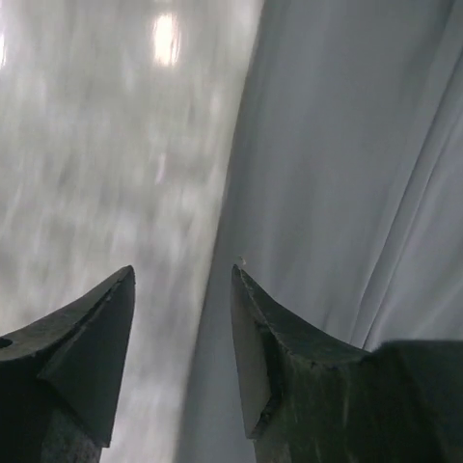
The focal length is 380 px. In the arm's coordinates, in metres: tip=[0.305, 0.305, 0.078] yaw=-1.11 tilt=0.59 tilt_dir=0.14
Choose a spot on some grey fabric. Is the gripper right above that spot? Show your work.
Grey fabric: pixel (359, 216)
Where the gripper would land: (162, 227)
Gap right in the picture ≈ 0.119 m
Gap up in the picture ≈ 0.000 m
Picture right, in the arm's axes = (cos(yaw), sin(yaw)) = (cos(-1.11), sin(-1.11)) = (0.445, -0.896)
Picture up, in the arm's axes = (-sin(yaw), cos(yaw)) = (0.896, 0.445)
Move = gap right * picture right + gap up * picture up = 0.119 * (0.445, -0.896) + 0.000 * (0.896, 0.445) = (0.053, -0.107) m
Goal = tip + move = (0.305, 0.305) + (0.053, -0.107) = (0.358, 0.198) m
Length of the move = sqrt(0.053^2 + (-0.107)^2) = 0.119 m
Lined up (within 0.02 m)? 0.119 >= 0.02, so no
